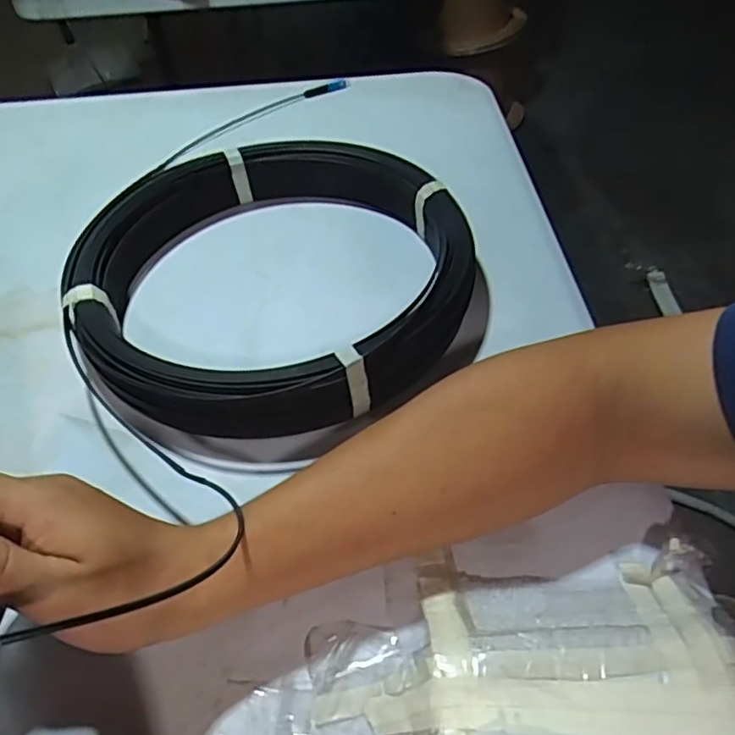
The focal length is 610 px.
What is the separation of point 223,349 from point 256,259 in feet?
0.339

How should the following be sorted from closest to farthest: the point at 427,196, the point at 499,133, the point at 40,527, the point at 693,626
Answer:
the point at 40,527, the point at 693,626, the point at 427,196, the point at 499,133

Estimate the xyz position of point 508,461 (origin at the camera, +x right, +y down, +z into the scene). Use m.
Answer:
(0.069, 0.046, 0.298)

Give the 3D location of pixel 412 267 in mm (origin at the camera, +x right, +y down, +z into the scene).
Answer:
(37, -82, 499)

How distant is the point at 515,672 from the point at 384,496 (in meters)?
0.096

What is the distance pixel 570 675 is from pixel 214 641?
0.571ft

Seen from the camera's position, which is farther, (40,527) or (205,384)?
(205,384)

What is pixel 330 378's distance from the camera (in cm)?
36.9

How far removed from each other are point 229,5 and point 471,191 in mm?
696

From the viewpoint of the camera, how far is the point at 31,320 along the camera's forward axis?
48.3 cm

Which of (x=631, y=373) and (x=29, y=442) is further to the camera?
(x=29, y=442)

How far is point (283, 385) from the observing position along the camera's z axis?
1.202ft

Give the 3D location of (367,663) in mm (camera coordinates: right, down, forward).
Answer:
(0, 147, 302)

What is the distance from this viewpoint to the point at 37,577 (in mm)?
242

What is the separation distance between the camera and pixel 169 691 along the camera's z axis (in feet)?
0.990

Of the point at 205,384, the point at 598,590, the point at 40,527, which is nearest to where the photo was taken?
the point at 40,527

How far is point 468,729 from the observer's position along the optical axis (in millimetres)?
256

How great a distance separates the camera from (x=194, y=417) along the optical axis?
385 mm

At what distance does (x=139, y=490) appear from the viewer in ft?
1.248

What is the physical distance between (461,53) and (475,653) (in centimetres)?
184.6

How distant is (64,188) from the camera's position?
62.0 centimetres

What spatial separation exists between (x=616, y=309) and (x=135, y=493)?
1.364m

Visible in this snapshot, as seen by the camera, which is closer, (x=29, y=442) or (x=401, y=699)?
(x=401, y=699)
